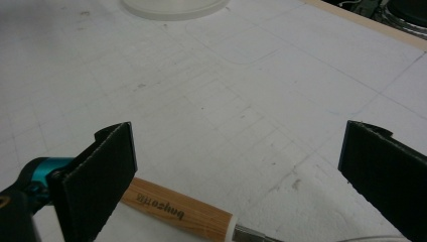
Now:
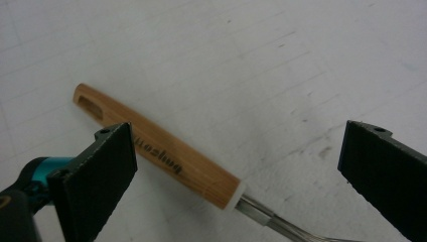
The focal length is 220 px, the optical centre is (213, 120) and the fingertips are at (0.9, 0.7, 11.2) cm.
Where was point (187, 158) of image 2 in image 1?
[187, 205]
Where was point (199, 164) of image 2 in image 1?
[197, 207]
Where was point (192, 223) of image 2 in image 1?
out of view
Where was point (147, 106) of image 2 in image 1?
[150, 177]
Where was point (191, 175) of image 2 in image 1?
[193, 217]
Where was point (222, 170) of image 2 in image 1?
[216, 209]
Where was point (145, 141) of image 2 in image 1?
[152, 198]
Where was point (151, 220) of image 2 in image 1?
out of view
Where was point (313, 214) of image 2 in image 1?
[303, 237]
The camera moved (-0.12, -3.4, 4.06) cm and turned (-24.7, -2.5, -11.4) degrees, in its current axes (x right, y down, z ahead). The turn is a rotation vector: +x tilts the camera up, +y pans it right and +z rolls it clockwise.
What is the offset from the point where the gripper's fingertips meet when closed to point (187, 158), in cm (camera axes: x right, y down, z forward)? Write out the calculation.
Match in image 1: (187, 205)
Lens distortion: small
With the camera's turn undone = (187, 205) rotated by (24.7, 2.5, 11.4) degrees = (192, 101)
Shift in y = 101 - 158 = -57 px
Pixels from centre = 101 - 120 = -19 px
Depth = (focal length * move down - pixels from centre * move ahead) / shift = (220 * (-3.4) - (-19) * 4.06) / (-57) = (-748 - (-77.14)) / (-57) = -670.86 / (-57) = 11.8 cm
Right of the camera = (x - centre x) * depth / focal length = (187 - 213) * 11.8 / 220 = -1.4 cm
Down from the camera = (y - centre y) * depth / focal length = (158 - 120) * 11.8 / 220 = 2.0 cm
Offset = (right, down, depth) - fingertips = (-1.4, 2.0, 11.8) - (0.9, 0.7, 11.2) = (-2.3, 1.3, 0.6) cm
Between the fingers? maybe
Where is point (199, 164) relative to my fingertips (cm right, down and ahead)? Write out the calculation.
Match in image 1: (197, 207)
Lens distortion: small
With the camera's turn undone = (197, 207) rotated by (24.7, 2.5, 11.4) degrees = (201, 105)
Shift in y = 105 - 164 = -59 px
Pixels from centre = 105 - 120 = -15 px
Depth = (focal length * move down - pixels from centre * move ahead) / shift = (220 * (-3.4) - (-15) * 4.06) / (-59) = (-748 - (-60.9)) / (-59) = -687.1 / (-59) = 11.6 cm
Right of the camera = (x - centre x) * depth / focal length = (199 - 213) * 11.6 / 220 = -0.7 cm
Down from the camera = (y - centre y) * depth / focal length = (164 - 120) * 11.6 / 220 = 2.3 cm
Offset = (right, down, depth) - fingertips = (-0.7, 2.3, 11.6) - (0.9, 0.7, 11.2) = (-1.6, 1.6, 0.4) cm
Between the fingers? maybe
